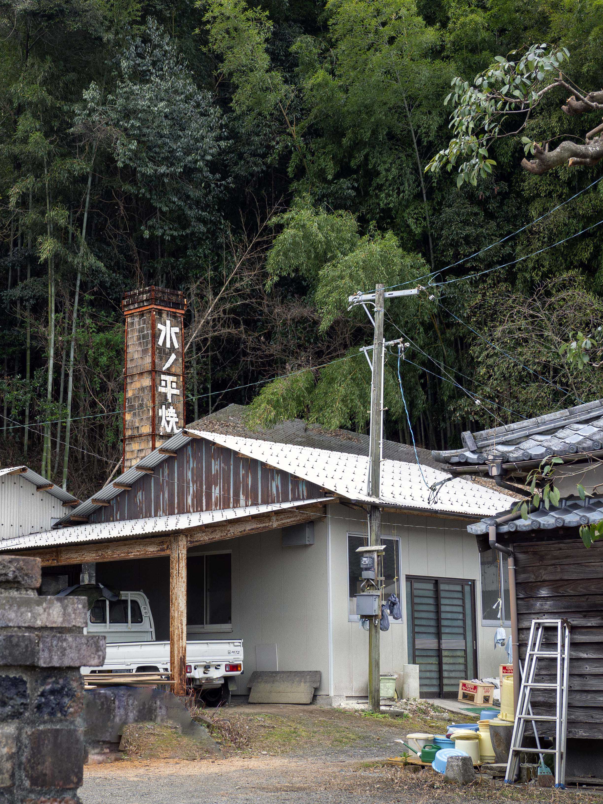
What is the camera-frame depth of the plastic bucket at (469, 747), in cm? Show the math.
Edges: (474, 731), (474, 765)
True size parallel to the image plane ~ 34.5 cm
Apparent size = 765 - 731 = 34 px
Focal length ~ 1010 px
Depth = focal length * true size / apparent size = 1010 * 34.5 / 34 = 1024.9 cm
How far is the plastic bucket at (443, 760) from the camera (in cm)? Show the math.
Edges: (435, 770), (462, 751)
True size parallel to the image plane ~ 32.0 cm
Apparent size = sqrt((462 - 435)**2 + (770 - 751)**2) = 33 px
Depth = focal length * true size / apparent size = 1010 * 32.0 / 33 = 979.4 cm
